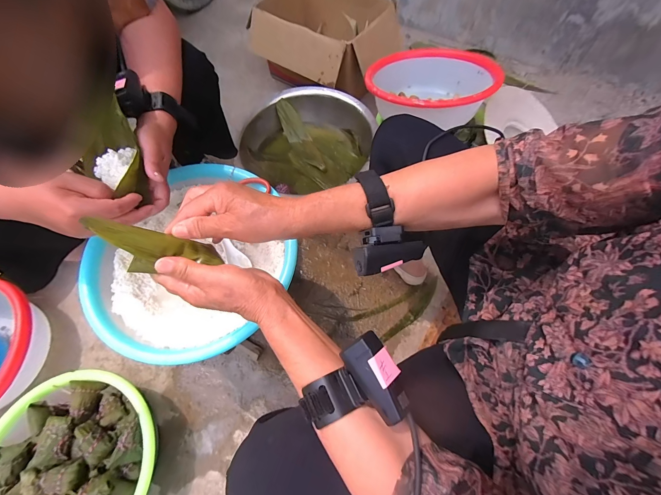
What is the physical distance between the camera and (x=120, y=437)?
0.582 m

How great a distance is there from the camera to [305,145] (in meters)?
0.966

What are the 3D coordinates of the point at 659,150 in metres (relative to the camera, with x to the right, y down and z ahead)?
(0.207, -0.061, 0.183)

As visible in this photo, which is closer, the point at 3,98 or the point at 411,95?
the point at 3,98

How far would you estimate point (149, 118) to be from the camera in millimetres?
439

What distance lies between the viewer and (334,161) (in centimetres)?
94.9

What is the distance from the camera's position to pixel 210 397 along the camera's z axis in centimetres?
73.9

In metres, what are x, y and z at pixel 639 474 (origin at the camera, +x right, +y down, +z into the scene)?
(0.170, 0.125, 0.162)

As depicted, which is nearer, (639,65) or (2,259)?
(2,259)

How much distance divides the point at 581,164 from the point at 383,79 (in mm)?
839

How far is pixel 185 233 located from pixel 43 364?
32.25 inches

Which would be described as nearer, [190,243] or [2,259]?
[190,243]

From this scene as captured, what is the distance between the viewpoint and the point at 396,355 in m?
0.747

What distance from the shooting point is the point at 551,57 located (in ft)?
3.365

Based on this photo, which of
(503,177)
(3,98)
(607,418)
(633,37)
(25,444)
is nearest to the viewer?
(607,418)

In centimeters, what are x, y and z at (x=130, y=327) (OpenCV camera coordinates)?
(-34.2, 13.7, 49.0)

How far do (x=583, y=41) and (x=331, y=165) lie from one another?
92.6 centimetres

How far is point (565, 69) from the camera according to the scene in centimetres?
103.2

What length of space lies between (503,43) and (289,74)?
79.5 centimetres

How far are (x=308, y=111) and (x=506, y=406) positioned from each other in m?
0.979

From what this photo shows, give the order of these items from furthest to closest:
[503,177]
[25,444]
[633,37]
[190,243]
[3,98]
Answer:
[633,37] > [25,444] > [3,98] > [190,243] > [503,177]

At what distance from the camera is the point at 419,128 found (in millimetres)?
443

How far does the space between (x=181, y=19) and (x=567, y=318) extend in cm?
182.8
